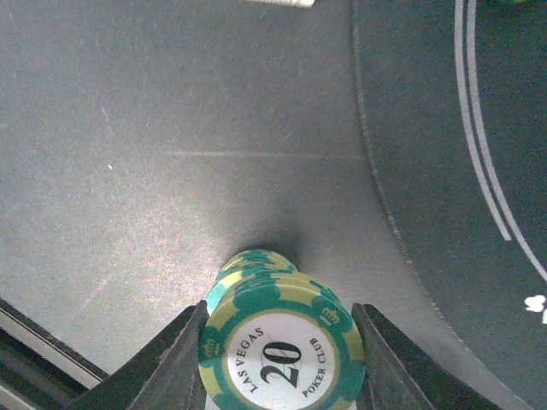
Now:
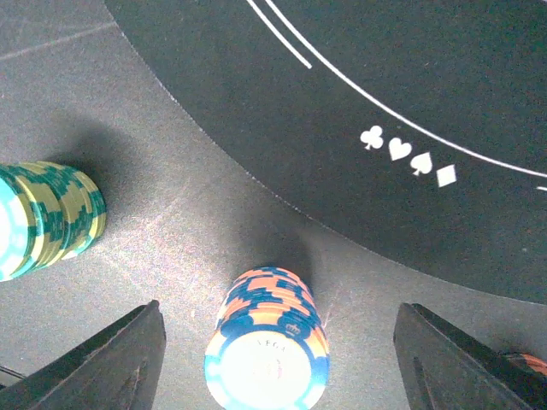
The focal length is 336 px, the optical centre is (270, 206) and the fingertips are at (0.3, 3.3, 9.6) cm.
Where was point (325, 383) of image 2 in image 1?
out of view
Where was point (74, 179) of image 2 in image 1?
[271, 259]
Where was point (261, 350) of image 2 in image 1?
out of view
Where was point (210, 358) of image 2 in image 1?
out of view
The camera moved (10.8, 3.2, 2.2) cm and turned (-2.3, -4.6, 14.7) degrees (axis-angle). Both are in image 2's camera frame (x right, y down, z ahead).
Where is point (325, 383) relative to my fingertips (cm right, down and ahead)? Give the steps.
Match in image 1: out of view, so can't triangulate
Depth by eye ≈ 10.7 cm
Right of the camera = (x - centre x) · depth / focal length = (325 - 270) · 10.7 / 336 = 1.8 cm
Down from the camera = (y - centre y) · depth / focal length = (383 - 206) · 10.7 / 336 = 5.6 cm
Offset = (right, down, depth) - fingertips = (1.8, 5.6, 10.7) - (0.3, 3.3, 9.6) = (1.5, 2.3, 1.1) cm
If I closed now, would that point be between the fingertips? no
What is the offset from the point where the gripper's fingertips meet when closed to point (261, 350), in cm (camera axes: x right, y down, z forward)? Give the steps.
Match in image 1: out of view, so can't triangulate
Depth by eye ≈ 10.2 cm
Right of the camera = (x - centre x) · depth / focal length = (261 - 270) · 10.2 / 336 = -0.3 cm
Down from the camera = (y - centre y) · depth / focal length = (350 - 206) · 10.2 / 336 = 4.4 cm
Offset = (right, down, depth) - fingertips = (-0.3, 4.4, 10.2) - (0.3, 3.3, 9.6) = (-0.6, 1.1, 0.6) cm
If I closed now, would that point be between the fingertips? maybe
